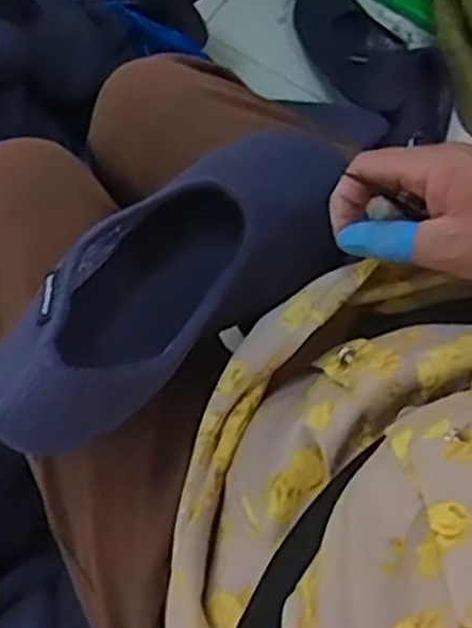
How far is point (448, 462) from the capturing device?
25.6cm

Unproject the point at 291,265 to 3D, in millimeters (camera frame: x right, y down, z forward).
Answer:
(31, -28, 434)

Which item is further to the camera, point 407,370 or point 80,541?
point 80,541

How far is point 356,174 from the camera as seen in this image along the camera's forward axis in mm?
415

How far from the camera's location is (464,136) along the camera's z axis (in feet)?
3.718

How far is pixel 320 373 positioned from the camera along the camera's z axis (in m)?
0.422

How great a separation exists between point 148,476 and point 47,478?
66 mm

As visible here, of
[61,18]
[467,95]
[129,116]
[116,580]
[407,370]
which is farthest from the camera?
[467,95]

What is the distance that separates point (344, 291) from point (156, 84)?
20.7cm

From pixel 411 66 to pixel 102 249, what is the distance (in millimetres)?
774

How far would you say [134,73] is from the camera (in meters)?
0.528

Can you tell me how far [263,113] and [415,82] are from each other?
646mm

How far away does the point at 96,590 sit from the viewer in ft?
1.432

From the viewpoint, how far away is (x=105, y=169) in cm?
55.3

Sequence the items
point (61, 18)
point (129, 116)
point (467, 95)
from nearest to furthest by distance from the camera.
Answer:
point (129, 116)
point (61, 18)
point (467, 95)

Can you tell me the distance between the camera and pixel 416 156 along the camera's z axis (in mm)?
400

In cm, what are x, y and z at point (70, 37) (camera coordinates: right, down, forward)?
(-19.4, -32.4, 88.2)

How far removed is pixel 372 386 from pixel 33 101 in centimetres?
59.5

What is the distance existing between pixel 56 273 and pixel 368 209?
0.580 feet

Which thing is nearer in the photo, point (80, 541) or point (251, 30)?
point (80, 541)

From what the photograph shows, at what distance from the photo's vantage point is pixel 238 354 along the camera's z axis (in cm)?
42.8

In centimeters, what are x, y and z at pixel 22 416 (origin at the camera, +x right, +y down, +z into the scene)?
(-10.7, 5.1, 38.2)

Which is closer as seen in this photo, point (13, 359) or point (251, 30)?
point (13, 359)
